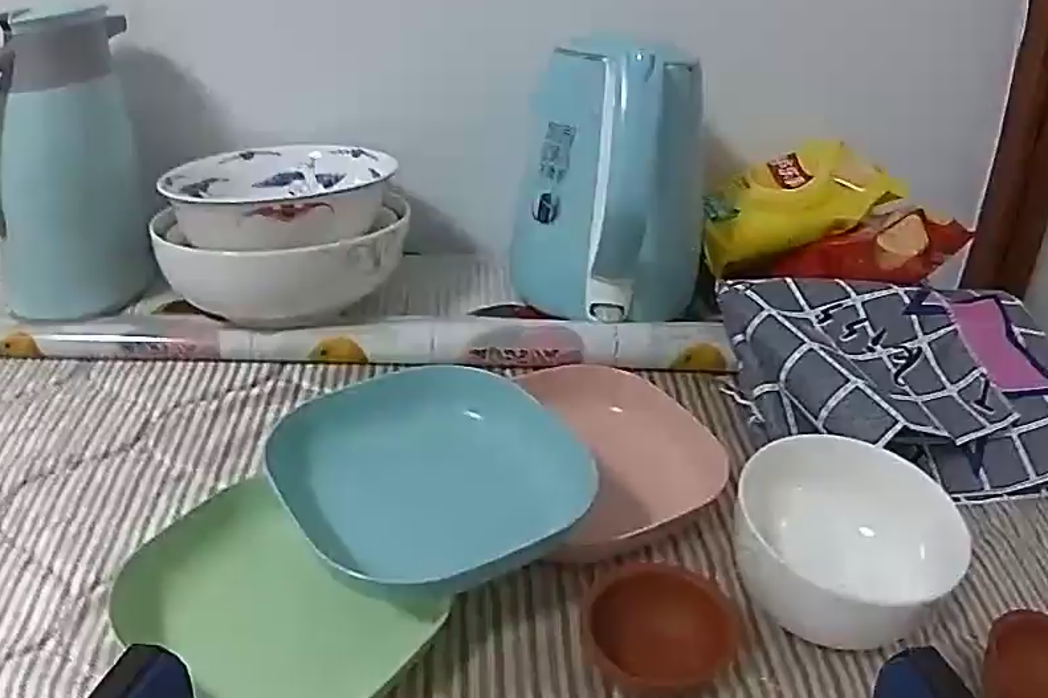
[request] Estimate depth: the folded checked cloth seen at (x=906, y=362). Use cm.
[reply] 52.1 cm.
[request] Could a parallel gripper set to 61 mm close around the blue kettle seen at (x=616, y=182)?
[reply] No
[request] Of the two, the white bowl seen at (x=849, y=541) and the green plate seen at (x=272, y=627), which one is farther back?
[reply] The white bowl is further.
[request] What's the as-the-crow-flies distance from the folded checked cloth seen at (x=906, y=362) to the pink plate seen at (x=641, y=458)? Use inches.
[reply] 8.2 in or so.
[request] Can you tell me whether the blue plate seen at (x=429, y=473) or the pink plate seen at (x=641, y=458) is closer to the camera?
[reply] Pretty sure it's the blue plate.
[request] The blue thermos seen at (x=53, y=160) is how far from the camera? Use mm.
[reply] It's roughly 492 mm from the lens.
